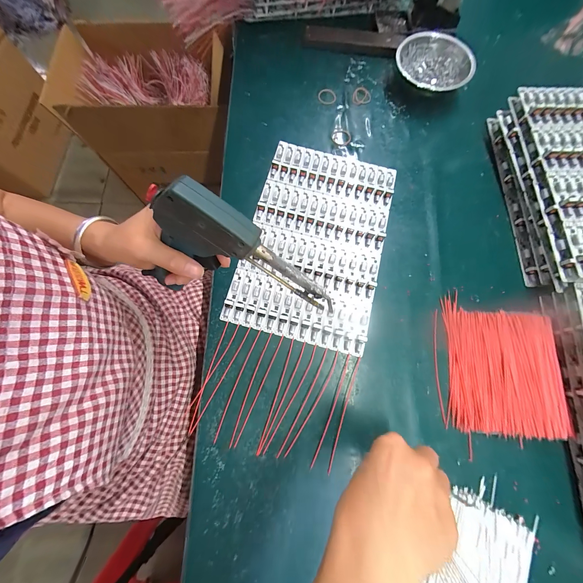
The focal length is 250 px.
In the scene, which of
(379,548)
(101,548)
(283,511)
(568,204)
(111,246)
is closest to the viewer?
(379,548)

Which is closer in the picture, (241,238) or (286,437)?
(241,238)

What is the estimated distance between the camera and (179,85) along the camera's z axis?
922 millimetres

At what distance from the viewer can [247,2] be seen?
446 millimetres

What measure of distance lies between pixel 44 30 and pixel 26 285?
2.396 metres

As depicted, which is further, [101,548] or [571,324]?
[101,548]

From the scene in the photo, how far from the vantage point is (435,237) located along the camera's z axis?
0.360 m

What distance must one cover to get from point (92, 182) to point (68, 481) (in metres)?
1.540

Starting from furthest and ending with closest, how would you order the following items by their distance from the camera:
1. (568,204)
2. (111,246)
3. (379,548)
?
(568,204), (111,246), (379,548)

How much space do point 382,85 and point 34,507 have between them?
2.149 ft

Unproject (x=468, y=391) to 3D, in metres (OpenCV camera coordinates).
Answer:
(0.220, 0.125, 0.307)

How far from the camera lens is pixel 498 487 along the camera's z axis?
287mm

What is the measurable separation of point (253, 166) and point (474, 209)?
19.59 inches

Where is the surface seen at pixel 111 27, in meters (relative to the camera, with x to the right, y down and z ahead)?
(-0.620, -0.911, 0.851)

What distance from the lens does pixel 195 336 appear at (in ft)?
1.387

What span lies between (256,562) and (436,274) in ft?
1.339

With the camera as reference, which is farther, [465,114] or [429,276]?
[465,114]

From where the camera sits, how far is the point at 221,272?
347 mm

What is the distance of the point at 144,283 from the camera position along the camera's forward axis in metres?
0.409

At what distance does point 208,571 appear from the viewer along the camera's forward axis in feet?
0.863

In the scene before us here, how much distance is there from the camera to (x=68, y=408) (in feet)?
0.631

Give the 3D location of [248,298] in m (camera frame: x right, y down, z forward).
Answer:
(-0.059, 0.010, 0.338)

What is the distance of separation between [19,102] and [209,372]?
1.527 meters
